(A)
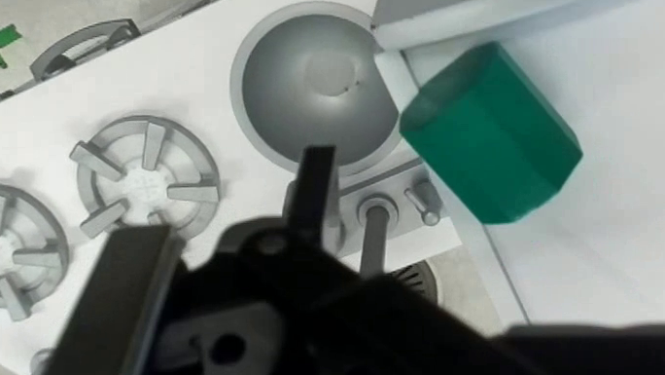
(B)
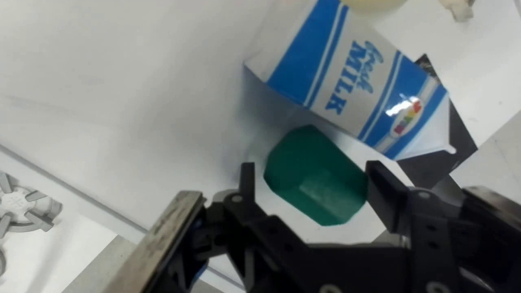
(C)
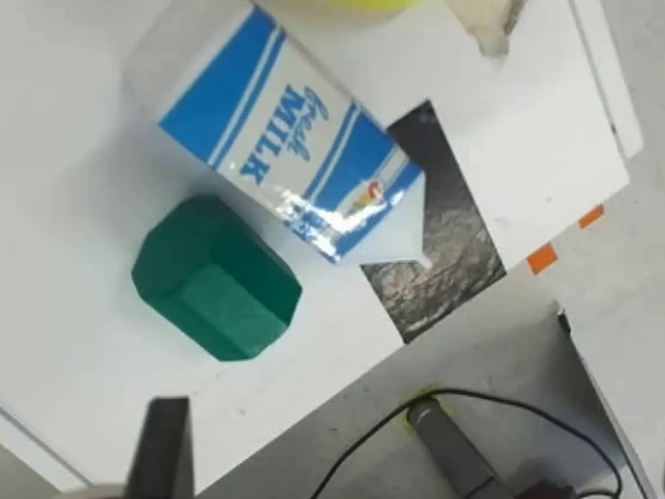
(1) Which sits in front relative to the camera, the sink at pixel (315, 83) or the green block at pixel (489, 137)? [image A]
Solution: the green block
